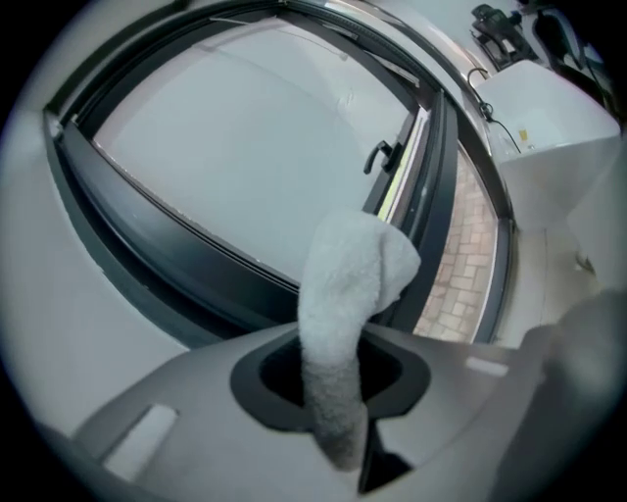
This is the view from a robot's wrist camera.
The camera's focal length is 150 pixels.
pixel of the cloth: (345,295)
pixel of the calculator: not in the image
